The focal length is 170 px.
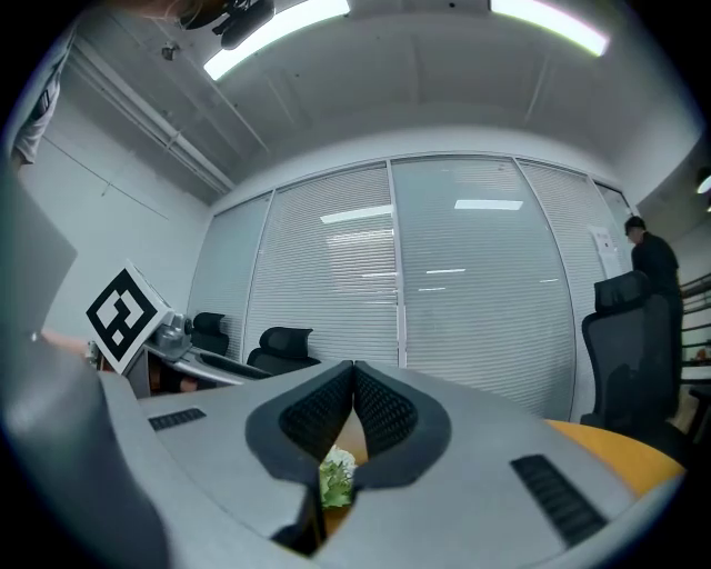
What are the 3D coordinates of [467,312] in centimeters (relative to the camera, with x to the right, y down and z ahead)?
(56.8, 17.1, 76.1)

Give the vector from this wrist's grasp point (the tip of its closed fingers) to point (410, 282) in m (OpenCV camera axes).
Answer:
(0.300, -0.036, 0.779)

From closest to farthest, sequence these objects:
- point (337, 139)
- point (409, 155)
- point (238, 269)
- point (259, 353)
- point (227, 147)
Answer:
point (259, 353), point (409, 155), point (238, 269), point (337, 139), point (227, 147)

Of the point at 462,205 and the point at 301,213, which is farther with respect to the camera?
the point at 301,213

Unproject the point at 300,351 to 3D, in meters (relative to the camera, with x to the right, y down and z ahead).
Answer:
(-0.274, 0.352, 0.755)

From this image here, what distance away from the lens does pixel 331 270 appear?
1027 mm

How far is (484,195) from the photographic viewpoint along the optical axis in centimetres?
89.9

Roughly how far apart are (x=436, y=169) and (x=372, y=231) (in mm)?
721

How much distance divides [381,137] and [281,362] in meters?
1.966

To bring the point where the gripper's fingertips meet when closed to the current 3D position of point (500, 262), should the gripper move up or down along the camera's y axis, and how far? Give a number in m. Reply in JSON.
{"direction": "up", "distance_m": 0.148}

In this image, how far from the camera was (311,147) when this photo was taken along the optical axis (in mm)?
1533

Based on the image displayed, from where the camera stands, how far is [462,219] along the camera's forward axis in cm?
90.0

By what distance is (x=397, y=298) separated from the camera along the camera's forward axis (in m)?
0.879

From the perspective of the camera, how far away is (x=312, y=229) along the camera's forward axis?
116.6 cm

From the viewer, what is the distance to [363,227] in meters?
1.058

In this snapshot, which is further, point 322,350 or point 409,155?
point 409,155

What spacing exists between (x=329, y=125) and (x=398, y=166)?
131.9 centimetres

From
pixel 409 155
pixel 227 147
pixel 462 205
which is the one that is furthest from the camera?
pixel 227 147

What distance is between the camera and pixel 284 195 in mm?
1389

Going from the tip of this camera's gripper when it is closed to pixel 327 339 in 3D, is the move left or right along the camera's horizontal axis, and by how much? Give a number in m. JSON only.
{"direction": "left", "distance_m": 0.161}

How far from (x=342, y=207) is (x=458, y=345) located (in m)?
1.131

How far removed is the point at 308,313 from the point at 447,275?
831mm

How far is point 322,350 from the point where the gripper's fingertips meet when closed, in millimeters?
885

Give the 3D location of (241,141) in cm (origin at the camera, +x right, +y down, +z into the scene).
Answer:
(-169.0, -202.9, 174.1)

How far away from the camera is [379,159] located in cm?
119.1

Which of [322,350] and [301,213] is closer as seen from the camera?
[322,350]

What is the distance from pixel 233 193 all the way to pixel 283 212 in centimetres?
116.0
